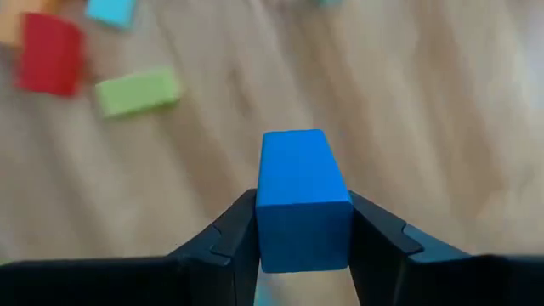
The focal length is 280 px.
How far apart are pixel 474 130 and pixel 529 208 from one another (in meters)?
0.102

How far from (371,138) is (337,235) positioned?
20.1 centimetres

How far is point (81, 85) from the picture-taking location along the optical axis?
9.66 inches

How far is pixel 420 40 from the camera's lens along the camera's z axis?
0.874 ft

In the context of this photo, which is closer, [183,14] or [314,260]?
[314,260]

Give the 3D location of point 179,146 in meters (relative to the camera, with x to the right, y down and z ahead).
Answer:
(-0.091, -0.006, 0.255)

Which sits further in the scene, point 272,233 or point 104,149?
point 104,149

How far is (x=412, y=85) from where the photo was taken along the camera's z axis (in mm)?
268

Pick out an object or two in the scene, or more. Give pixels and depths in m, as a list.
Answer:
- blue block (303, 199): 0.082 m
- green block (138, 92): 0.237 m

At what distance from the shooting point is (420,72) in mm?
268

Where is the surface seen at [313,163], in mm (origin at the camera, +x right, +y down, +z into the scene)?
(13, 4, 102)

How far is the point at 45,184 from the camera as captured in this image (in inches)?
9.78

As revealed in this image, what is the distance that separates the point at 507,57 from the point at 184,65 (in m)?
0.314

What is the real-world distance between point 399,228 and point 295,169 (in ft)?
0.128

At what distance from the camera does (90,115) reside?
24.8 cm

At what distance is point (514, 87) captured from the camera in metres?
0.276

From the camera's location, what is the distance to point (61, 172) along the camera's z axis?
249mm
